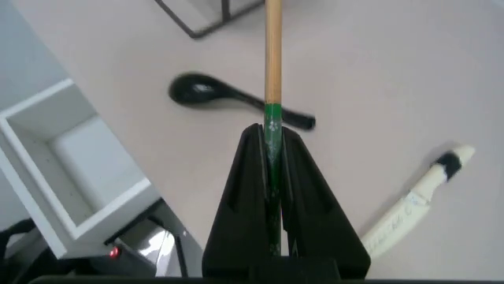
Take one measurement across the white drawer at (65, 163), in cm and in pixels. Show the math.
True size ≈ 34.9 cm
Edge pixels: (24, 101), (112, 233)
Size in pixels = √((112 - 24)² + (233 - 101)²) = 159 px
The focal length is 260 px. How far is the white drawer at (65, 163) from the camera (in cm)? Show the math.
Depth = focal length × true size / size in pixels = 260 × 34.9 / 159 = 57.1 cm
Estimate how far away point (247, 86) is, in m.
0.283
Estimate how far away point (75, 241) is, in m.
0.462
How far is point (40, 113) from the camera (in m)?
0.567
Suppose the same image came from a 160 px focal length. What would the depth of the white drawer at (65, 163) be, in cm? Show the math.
Depth = focal length × true size / size in pixels = 160 × 34.9 / 159 = 35.1 cm
